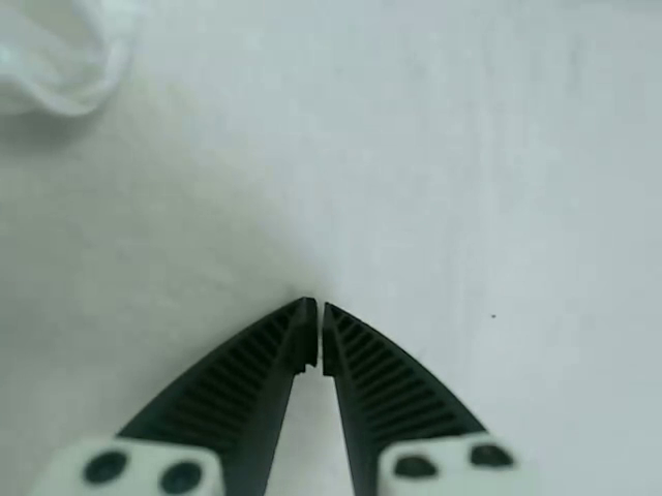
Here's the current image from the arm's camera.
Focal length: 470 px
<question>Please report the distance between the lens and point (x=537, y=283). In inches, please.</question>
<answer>5.1in</answer>
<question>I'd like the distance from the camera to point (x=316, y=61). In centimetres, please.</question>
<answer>11.5cm</answer>
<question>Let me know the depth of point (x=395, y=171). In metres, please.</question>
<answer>0.121m</answer>
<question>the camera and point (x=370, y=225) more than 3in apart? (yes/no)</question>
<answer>yes</answer>
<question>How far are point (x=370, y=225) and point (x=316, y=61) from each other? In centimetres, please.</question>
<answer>4.3cm</answer>
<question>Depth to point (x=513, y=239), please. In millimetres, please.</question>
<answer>127mm</answer>
